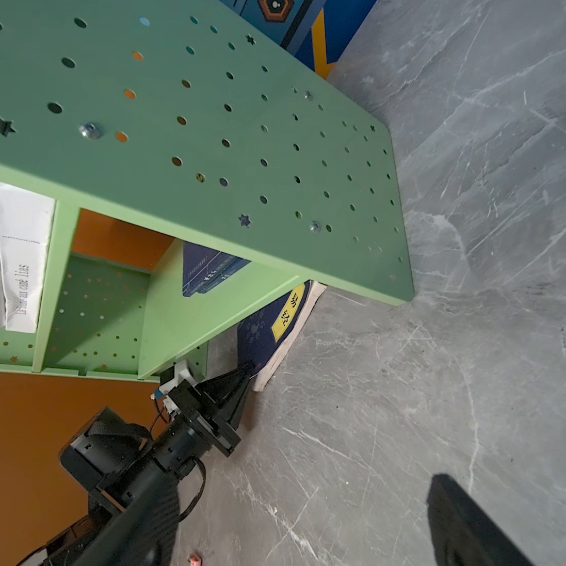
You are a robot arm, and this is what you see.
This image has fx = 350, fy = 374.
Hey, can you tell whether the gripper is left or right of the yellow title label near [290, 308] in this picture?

Right

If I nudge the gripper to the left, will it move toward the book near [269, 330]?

Yes

